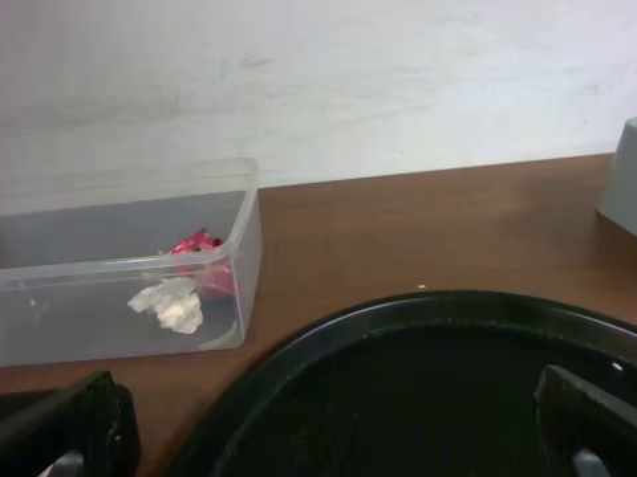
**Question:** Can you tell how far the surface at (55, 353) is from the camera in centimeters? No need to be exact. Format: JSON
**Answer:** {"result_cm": 34}

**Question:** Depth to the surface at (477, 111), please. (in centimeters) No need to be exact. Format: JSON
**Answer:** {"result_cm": 59}

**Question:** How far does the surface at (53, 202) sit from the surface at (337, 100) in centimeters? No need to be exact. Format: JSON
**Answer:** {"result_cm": 36}

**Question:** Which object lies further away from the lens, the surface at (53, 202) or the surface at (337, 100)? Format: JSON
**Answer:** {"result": "surface at (337, 100)"}

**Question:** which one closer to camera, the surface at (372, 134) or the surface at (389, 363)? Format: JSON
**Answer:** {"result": "surface at (389, 363)"}

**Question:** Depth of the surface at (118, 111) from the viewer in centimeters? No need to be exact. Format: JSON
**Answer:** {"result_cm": 57}

